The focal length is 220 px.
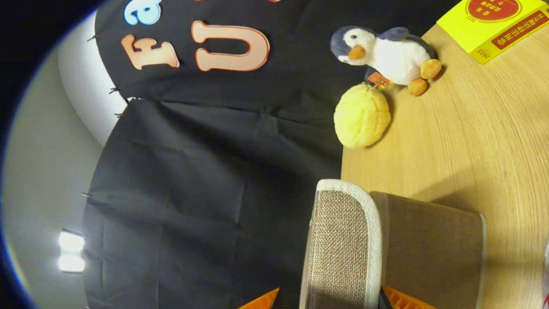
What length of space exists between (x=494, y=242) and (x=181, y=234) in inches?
42.03

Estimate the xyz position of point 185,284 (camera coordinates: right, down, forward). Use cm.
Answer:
(-44.4, 62.0, 80.2)

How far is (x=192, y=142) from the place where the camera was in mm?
1115

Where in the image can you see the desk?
(518,140)

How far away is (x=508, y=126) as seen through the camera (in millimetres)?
166

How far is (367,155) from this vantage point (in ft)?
1.84

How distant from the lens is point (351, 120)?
18.90 inches

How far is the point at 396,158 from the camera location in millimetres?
425

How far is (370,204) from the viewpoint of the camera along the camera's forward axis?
0.13 meters

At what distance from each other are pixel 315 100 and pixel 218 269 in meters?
0.96

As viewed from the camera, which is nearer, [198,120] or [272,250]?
[272,250]

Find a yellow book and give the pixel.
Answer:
(495,20)

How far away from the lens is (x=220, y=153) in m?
1.09

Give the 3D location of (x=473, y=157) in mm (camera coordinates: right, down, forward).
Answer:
(266, -12, 223)

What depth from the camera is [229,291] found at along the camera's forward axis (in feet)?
2.62

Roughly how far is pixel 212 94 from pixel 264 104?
10.97 inches

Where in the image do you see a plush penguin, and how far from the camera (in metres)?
[388, 55], 0.355 metres

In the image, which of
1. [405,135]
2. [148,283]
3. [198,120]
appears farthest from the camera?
[198,120]

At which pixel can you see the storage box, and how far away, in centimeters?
(429,250), 14.2 centimeters

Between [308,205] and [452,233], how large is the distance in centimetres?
86.9

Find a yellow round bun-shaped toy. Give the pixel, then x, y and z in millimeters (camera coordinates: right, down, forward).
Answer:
(362,115), at (185, -103, 463)

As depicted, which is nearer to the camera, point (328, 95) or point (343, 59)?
point (343, 59)
